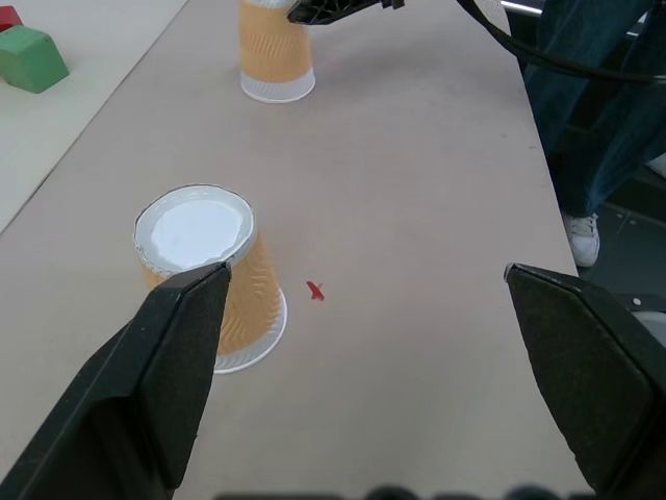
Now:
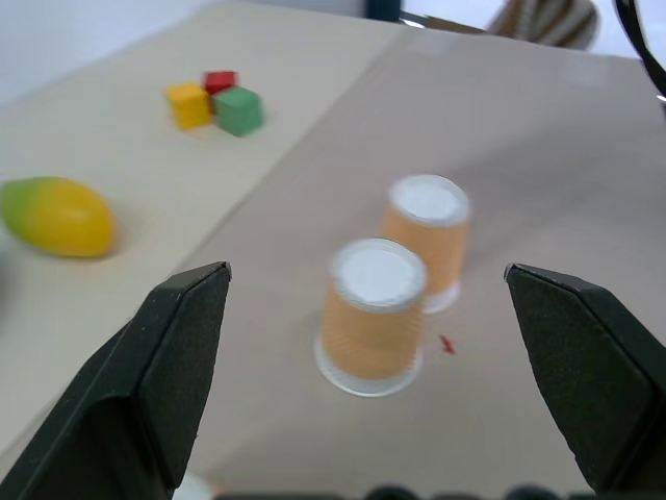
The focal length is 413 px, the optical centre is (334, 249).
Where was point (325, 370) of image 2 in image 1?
hidden
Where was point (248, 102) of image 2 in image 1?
[34, 45]
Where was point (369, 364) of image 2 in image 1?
[221, 336]
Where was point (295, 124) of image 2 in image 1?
[111, 67]
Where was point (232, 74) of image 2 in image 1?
[8, 10]
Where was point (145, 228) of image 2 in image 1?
out of view
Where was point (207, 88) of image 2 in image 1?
out of view
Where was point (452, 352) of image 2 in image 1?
[321, 298]
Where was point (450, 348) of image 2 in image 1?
[318, 294]
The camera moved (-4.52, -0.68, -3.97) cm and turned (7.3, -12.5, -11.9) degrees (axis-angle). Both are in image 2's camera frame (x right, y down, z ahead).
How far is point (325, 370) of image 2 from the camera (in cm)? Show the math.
Same point in image 1: hidden, so can't triangulate
Depth ≈ 28.2 cm
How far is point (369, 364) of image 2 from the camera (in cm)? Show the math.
Same point in image 1: (221, 336)
Lens distortion: small
Without the rotation = (221, 336) rotated by (-7.3, 12.5, 11.9) degrees = (291, 372)
Disparity in x = 291 − 369 = -78 px
Pixels from centre = 291 − 334 = -43 px
Depth = (focal length × move right − pixels from centre × move ahead) / disparity = (413 × (-4.52) − (-43) × (-3.97)) / (-78) = (-1866.76 − 170.71) / (-78) = -2037.47 / (-78) = 26.1 cm
